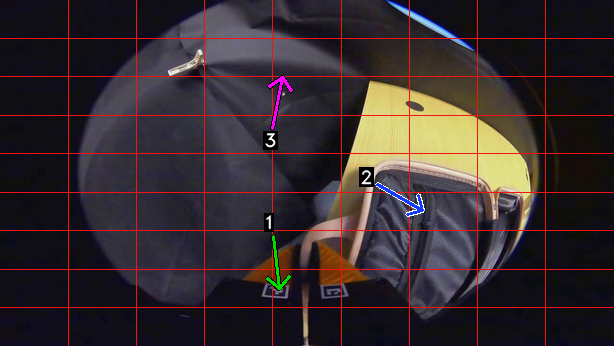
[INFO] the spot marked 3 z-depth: 12 in
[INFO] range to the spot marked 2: 7 in
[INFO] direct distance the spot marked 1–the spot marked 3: 17 in
